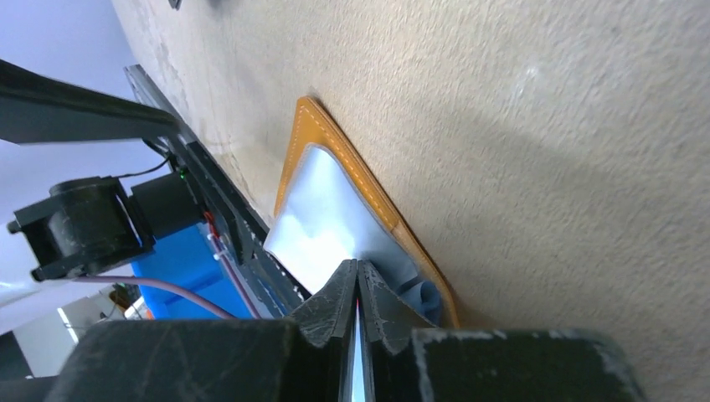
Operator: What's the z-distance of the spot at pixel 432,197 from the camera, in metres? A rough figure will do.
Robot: 0.10 metres
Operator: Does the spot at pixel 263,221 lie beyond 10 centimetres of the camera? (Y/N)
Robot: Y
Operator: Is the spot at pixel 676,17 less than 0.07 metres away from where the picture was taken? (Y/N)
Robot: Y
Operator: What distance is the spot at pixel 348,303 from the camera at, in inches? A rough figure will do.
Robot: 4 inches
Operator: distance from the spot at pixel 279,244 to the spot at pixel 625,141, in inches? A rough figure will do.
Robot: 6 inches
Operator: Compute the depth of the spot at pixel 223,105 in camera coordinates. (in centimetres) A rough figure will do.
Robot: 23 centimetres
